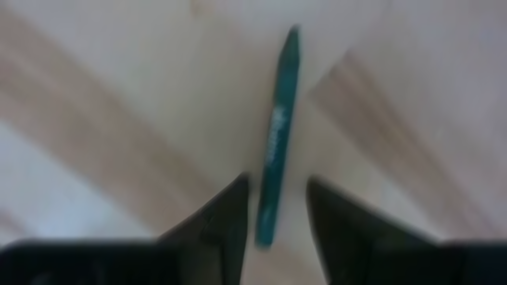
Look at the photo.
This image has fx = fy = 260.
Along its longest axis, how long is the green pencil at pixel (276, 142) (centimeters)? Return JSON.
{"answer_cm": 8.7}
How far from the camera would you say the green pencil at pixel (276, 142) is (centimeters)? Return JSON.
{"answer_cm": 9.8}
